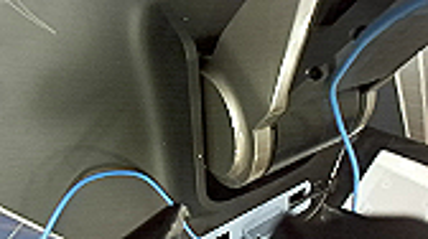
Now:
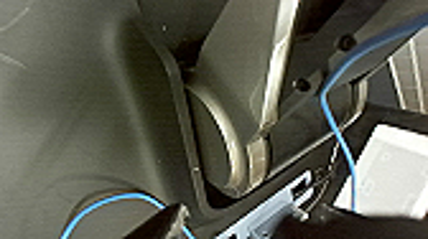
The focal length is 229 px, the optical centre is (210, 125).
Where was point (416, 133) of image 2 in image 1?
[420, 164]
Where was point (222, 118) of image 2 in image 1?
[233, 103]
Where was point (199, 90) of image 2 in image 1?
[214, 75]
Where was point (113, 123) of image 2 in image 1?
[126, 100]
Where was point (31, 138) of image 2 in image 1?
[49, 101]
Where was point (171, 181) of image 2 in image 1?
[174, 166]
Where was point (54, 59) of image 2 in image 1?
[82, 30]
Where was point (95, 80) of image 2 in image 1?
[116, 55]
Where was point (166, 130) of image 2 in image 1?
[176, 114]
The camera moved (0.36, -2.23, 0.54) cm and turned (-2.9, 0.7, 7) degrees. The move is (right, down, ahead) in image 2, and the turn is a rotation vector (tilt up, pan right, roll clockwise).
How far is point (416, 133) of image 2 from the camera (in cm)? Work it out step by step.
Same point in image 1: (420, 164)
Lens distortion: small
Without the rotation = (420, 164) rotated by (2.9, -0.7, -7) degrees = (416, 127)
Shift in y = 127 - 133 = -6 px, too small to triangulate
Estimated depth ≈ 73.3 cm
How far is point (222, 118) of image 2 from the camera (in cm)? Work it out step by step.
Same point in image 1: (233, 103)
Lens distortion: small
Without the rotation = (233, 103) rotated by (2.9, -0.7, -7) degrees = (227, 89)
Shift in y = 89 - 118 = -29 px
Pixels from centre = 89 - 125 = -36 px
Depth = (focal length * move down - pixels from centre * move ahead) / shift = (229 * (-2.23) - (-36) * 0.54) / (-29) = (-510.67 - (-19.44)) / (-29) = -491.23 / (-29) = 16.9 cm
